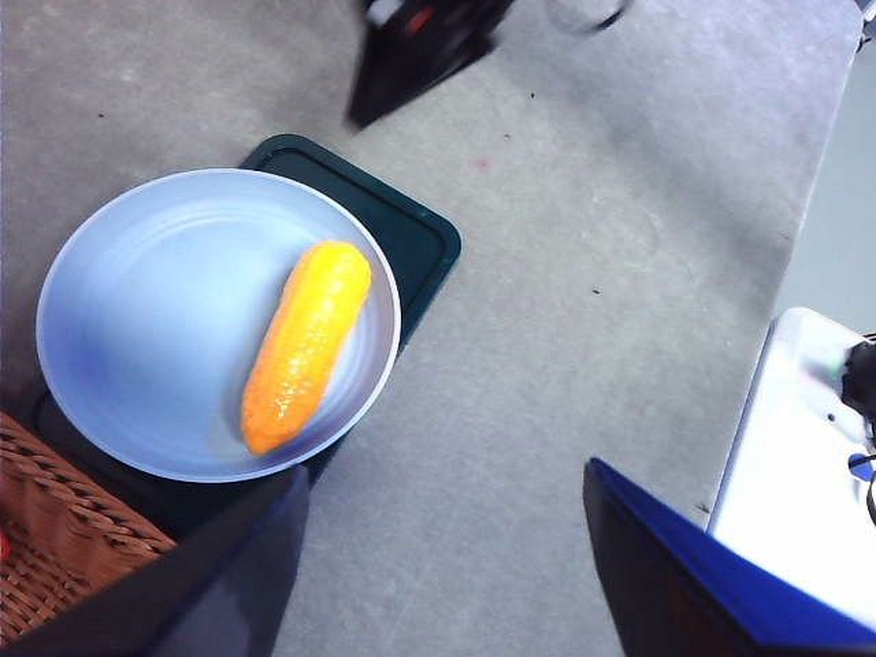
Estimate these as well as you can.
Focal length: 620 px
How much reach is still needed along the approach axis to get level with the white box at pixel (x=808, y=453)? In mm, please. Roughly 272 mm
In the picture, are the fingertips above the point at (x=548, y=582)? Yes
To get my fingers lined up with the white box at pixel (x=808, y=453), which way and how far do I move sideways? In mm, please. Right: 249 mm
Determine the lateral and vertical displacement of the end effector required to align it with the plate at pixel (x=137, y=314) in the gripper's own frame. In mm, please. Left: 194 mm; down: 56 mm
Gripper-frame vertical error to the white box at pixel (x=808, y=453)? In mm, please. Down: 162 mm
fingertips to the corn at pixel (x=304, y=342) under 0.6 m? Yes
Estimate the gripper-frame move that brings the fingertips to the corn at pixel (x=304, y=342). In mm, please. Left: 85 mm; down: 63 mm; forward: 230 mm
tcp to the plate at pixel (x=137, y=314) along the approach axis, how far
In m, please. Roughly 0.261 m
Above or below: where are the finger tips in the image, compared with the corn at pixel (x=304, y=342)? Below
